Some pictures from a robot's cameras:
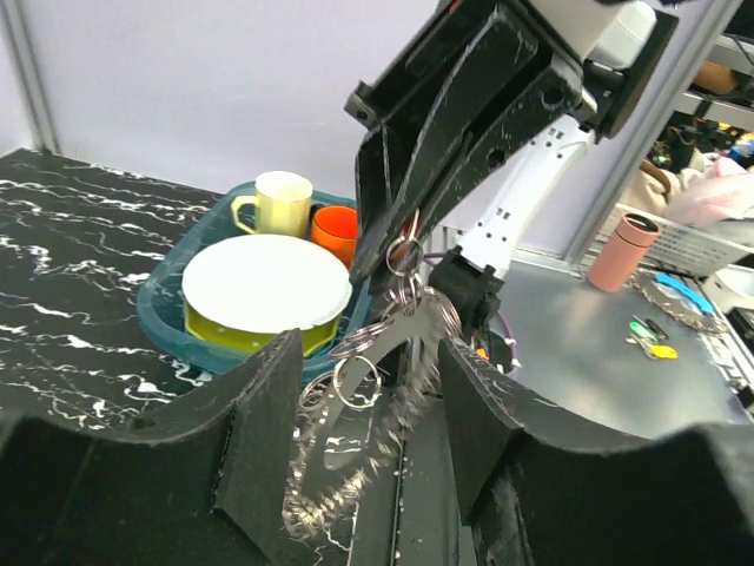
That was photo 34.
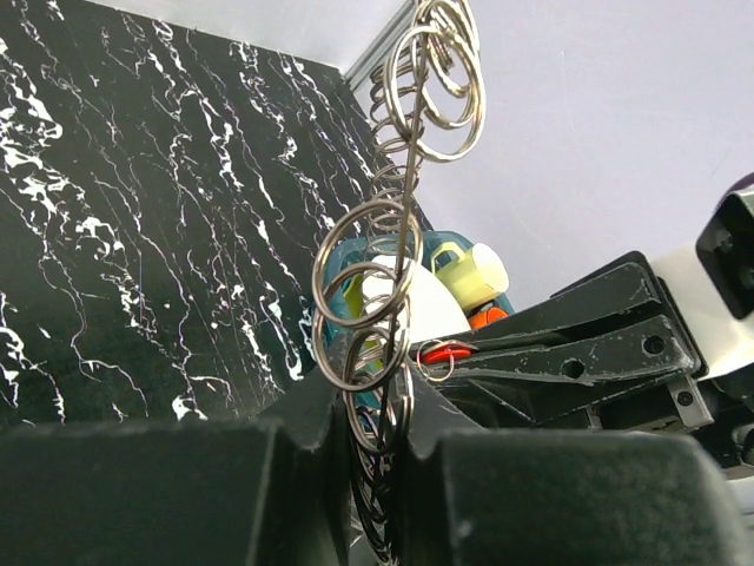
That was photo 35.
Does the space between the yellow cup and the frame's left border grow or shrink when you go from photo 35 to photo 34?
shrink
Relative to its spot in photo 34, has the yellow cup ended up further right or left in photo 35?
right
